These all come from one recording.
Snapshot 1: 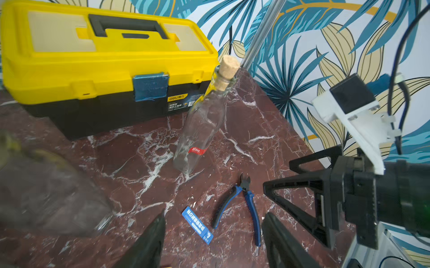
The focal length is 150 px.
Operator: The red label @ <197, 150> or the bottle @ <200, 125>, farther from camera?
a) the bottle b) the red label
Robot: b
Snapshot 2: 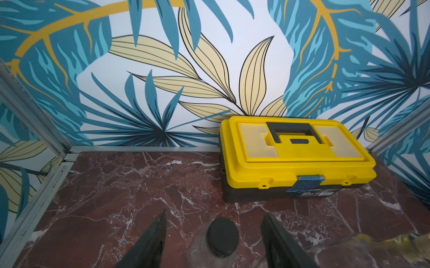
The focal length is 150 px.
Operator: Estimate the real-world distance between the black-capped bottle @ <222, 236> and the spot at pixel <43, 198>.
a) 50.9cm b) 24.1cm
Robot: a
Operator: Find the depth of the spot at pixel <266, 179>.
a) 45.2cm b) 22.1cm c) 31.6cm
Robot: c
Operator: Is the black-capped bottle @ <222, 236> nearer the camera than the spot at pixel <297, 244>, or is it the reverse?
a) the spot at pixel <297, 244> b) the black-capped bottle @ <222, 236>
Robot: a
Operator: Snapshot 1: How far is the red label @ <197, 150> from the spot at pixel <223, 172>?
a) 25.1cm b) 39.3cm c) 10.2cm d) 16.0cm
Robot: d
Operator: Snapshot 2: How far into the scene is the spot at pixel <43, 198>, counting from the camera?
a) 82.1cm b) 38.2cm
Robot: b
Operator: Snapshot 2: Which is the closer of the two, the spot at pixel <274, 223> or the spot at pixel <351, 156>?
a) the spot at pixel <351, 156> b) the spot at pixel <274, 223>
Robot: b
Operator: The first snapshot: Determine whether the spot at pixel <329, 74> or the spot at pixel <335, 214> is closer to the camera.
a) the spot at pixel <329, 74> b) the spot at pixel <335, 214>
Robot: b
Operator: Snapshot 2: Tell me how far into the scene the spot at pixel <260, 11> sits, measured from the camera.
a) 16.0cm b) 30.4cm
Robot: b
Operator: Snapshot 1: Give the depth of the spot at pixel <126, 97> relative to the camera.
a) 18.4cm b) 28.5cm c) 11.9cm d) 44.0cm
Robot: b
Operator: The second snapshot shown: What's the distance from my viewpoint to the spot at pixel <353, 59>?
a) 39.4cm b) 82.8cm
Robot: a
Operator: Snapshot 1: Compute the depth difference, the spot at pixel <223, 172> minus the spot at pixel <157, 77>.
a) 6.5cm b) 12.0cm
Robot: b
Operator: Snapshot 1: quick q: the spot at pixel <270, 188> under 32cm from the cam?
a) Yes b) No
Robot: a
